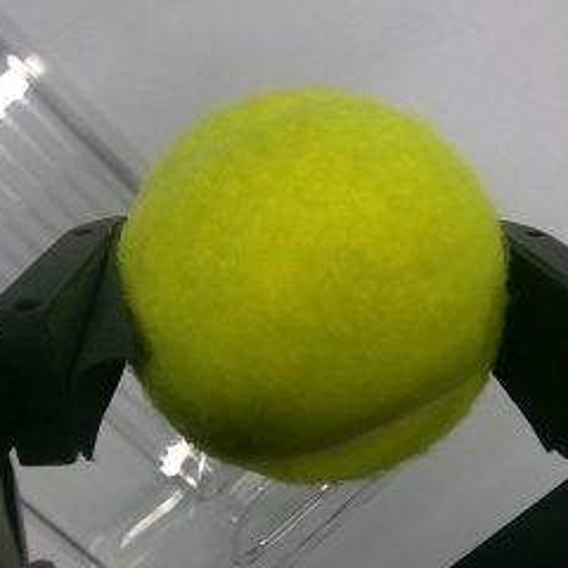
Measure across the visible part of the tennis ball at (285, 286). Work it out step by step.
Physical size ≈ 6.7 cm
Opposite edges: (121, 286), (502, 286)
Size in the image = 502 - 121 = 381 px
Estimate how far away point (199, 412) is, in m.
0.083
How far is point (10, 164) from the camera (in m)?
0.208
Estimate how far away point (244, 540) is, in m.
0.248
